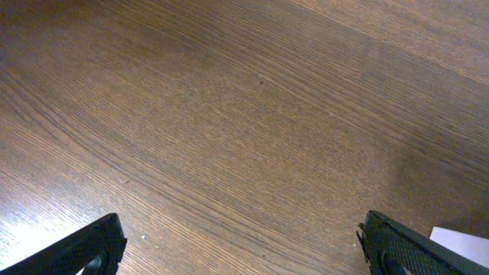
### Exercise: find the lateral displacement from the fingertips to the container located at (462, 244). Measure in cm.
17.9 cm right

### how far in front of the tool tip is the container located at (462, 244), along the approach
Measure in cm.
7.3 cm

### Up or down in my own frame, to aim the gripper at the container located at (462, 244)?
down

